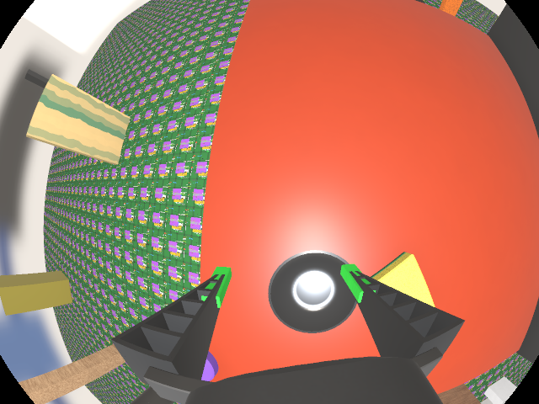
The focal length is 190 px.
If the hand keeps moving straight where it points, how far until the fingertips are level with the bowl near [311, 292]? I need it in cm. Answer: 8.9 centimeters.
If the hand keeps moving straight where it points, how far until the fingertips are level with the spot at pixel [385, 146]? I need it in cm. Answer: 12.2 centimeters.
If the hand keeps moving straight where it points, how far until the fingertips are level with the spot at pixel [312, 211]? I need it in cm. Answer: 12.0 centimeters.
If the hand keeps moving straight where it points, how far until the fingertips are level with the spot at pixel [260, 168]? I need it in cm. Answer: 14.8 centimeters.
